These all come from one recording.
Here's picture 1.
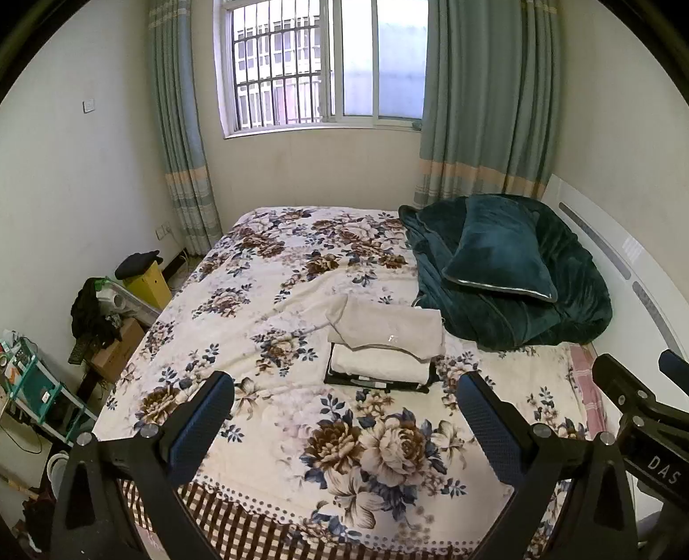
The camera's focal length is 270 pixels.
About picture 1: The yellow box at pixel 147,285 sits 132.3cm from the camera.
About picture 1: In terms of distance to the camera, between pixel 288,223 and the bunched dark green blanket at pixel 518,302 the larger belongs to pixel 288,223.
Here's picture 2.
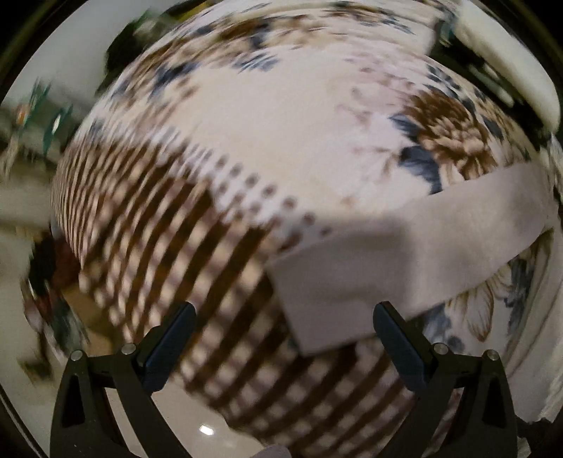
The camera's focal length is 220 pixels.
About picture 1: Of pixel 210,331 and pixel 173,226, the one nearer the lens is pixel 210,331.
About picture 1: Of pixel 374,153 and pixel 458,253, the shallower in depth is pixel 458,253.
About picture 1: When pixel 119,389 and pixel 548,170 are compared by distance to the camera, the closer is pixel 119,389.
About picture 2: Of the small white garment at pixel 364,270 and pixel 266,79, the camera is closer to the small white garment at pixel 364,270.
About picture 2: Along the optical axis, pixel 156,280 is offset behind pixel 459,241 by 3.7cm.
